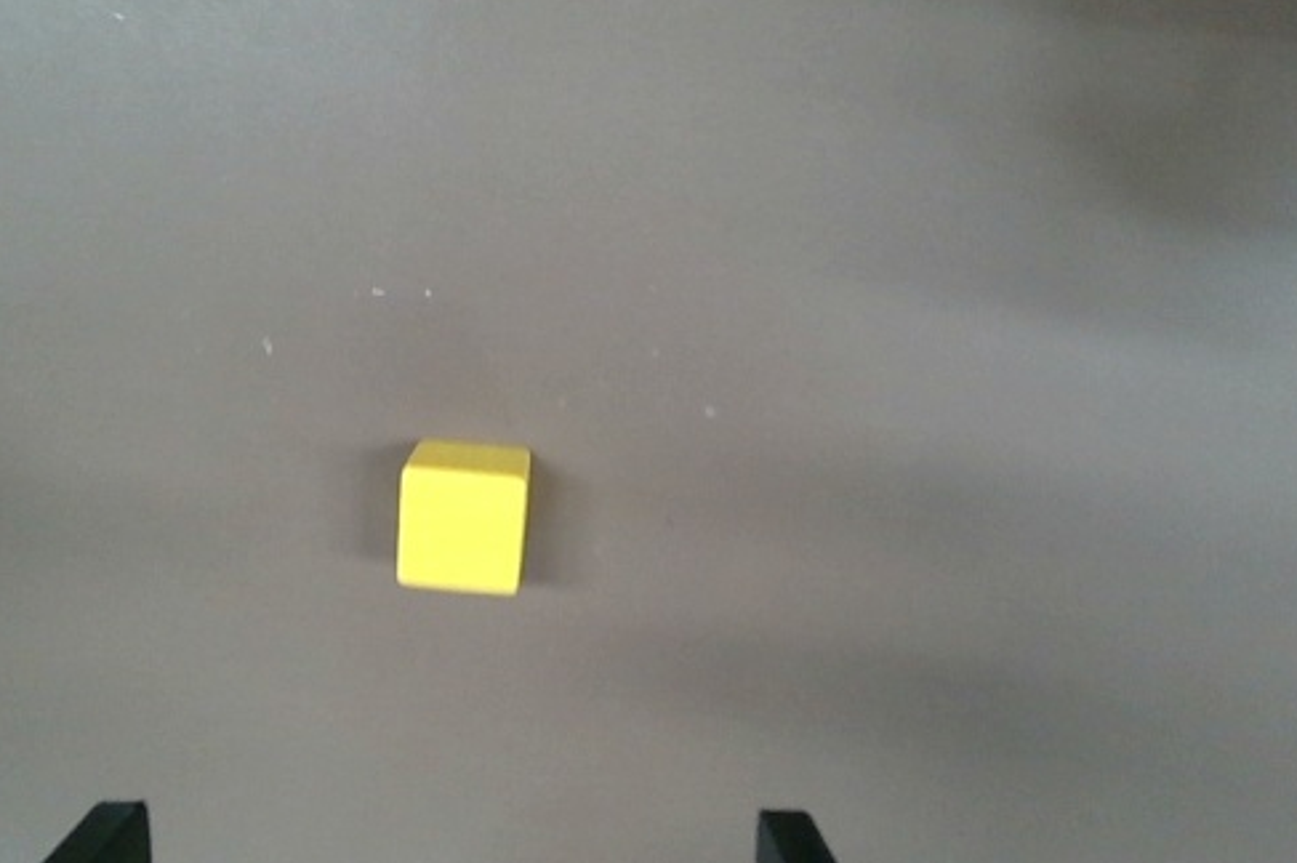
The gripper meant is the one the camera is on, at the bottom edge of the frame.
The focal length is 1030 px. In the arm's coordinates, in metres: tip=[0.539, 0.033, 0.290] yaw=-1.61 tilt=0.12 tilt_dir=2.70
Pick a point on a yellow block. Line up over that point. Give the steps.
Yellow block: pixel (462, 488)
Where the gripper would land: (528, 459)
Error right in the picture ≈ -0.025 m
Error up in the picture ≈ -0.006 m
Picture right, in the arm's axes = (cos(yaw), sin(yaw)) = (cos(-1.61), sin(-1.61)) = (-0.039, -0.999)
Picture up, in the arm's axes = (-sin(yaw), cos(yaw)) = (0.999, -0.039)
Move = error right × picture right + error up × picture up = -0.025 × (-0.039, -0.999) + (-0.006) × (0.999, -0.039) = (-0.005, 0.025) m
New position = tip + move = (0.539, 0.033) + (-0.005, 0.025) = (0.534, 0.058) m
Distance to move = √((-0.005)² + 0.025²) = 0.025 m
Lined up before the move (within 0.02 m)? 0.025 ≥ 0.02, so no
